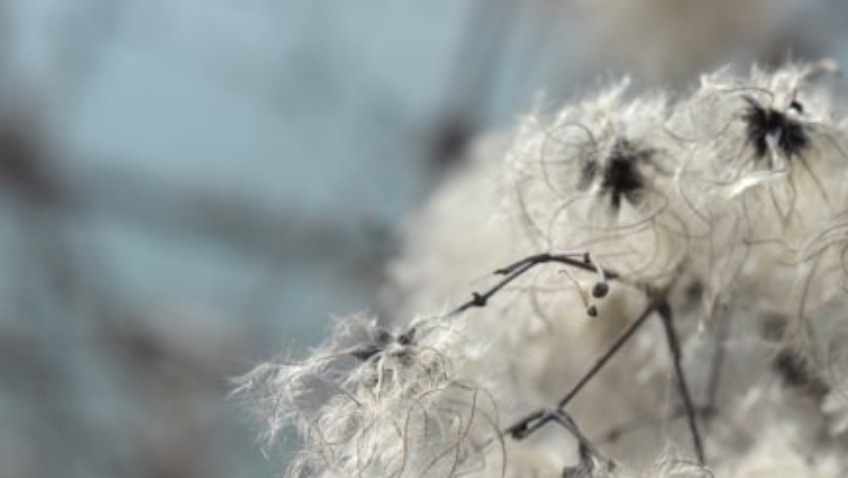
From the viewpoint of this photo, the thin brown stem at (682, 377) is 12 inches away.
